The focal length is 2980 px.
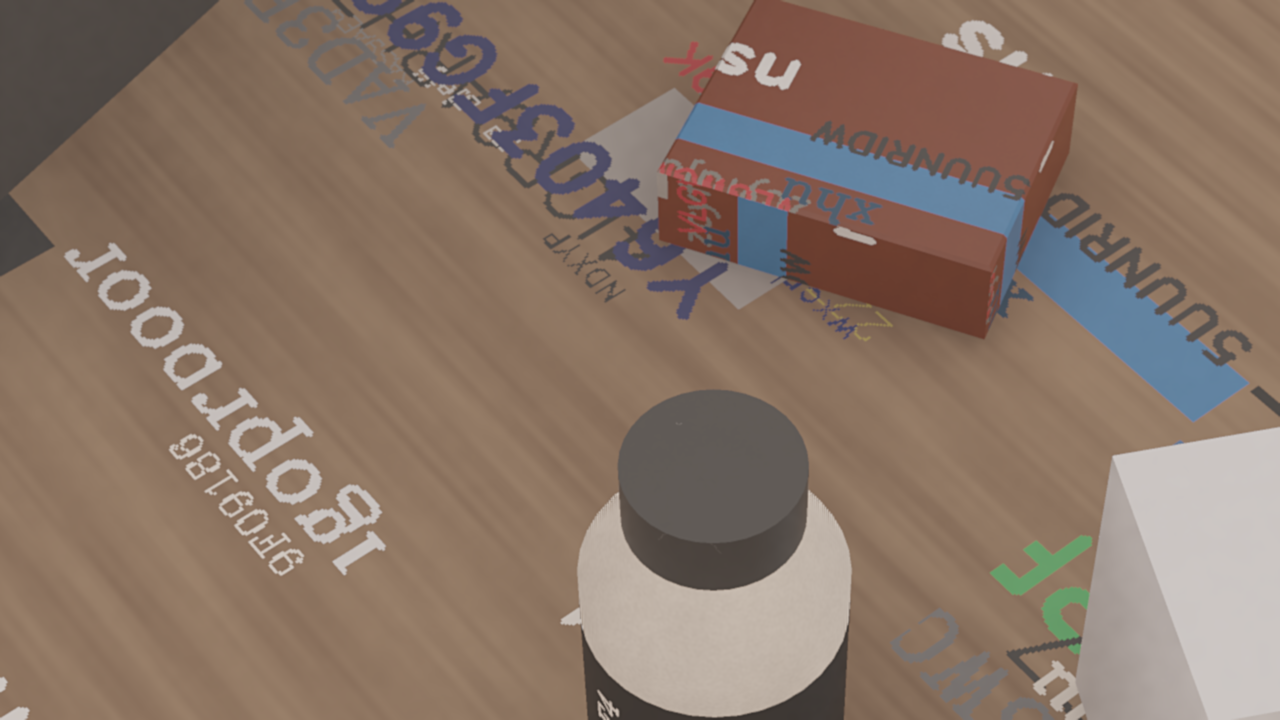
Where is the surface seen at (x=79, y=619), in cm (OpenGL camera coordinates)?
(-10.6, -4.9, -56.4)

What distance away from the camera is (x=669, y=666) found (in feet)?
1.559

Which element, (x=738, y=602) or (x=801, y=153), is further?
(x=801, y=153)

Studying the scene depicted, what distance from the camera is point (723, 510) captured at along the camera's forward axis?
0.461m

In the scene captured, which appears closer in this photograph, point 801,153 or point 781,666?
point 781,666

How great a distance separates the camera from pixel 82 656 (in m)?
0.559

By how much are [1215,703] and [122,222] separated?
269 mm

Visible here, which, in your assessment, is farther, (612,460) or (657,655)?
(612,460)

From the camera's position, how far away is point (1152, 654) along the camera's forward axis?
0.491 m

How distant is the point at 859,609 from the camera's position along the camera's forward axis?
56.1cm

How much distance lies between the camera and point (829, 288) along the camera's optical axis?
23.94 inches

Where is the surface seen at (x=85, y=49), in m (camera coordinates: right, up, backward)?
(-0.118, 0.066, -0.633)

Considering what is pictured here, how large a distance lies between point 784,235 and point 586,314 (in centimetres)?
4.4

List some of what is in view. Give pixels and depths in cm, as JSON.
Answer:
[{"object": "bottle", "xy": [714, 572], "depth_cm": 46.3}]

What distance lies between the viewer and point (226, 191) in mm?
632

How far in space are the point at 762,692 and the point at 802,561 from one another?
2.3 centimetres

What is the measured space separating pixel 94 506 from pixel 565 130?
0.133 metres

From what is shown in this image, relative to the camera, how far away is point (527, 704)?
0.550 metres
